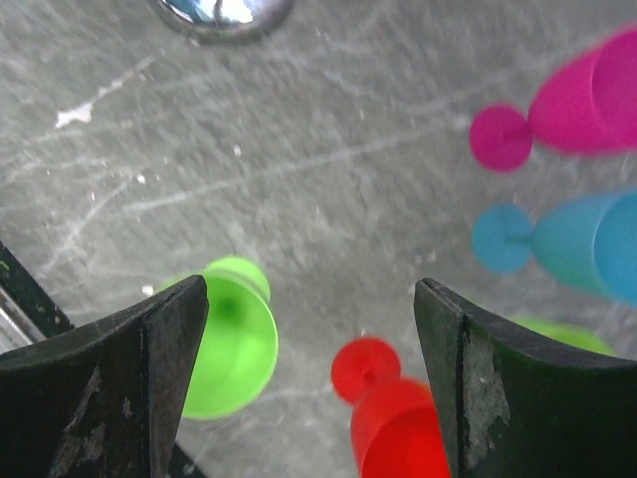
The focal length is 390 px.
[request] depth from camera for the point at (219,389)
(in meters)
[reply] 0.248 m
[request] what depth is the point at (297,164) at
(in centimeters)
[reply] 39.2 cm
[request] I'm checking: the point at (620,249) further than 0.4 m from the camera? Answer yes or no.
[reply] no
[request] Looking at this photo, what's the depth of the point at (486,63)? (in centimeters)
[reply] 41.8 cm
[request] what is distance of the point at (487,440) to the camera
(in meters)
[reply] 0.088 m
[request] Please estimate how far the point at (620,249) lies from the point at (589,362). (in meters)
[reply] 0.314 m
